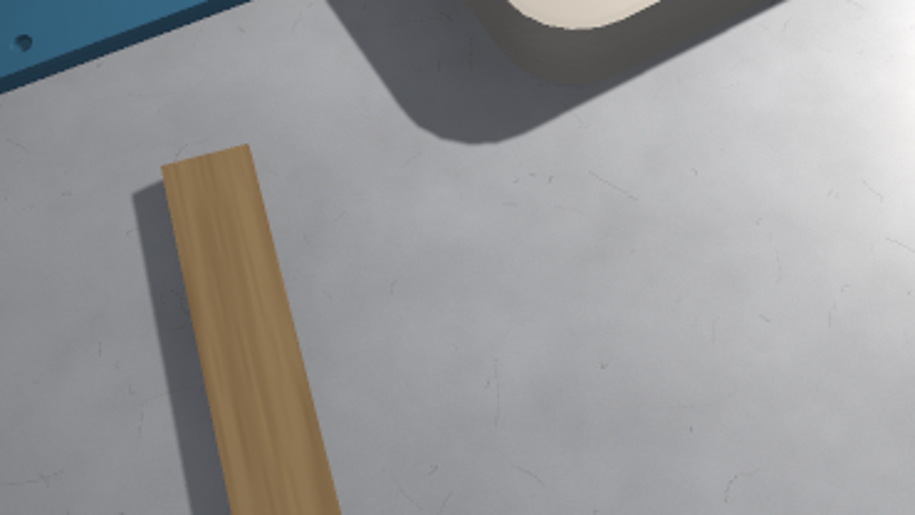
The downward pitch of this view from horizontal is 61 deg.
